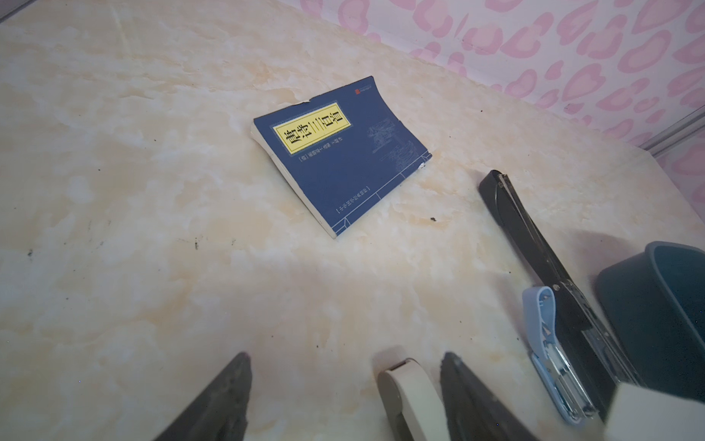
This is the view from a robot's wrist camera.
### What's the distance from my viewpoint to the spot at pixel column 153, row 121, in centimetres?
23.6 cm

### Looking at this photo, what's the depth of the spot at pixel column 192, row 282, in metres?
0.183 m

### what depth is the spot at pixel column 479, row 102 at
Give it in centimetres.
47.9 cm

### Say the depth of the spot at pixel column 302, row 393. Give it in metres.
0.175 m

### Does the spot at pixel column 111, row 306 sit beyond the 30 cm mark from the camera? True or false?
false

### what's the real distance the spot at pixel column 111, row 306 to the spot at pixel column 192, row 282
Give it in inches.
1.8 in

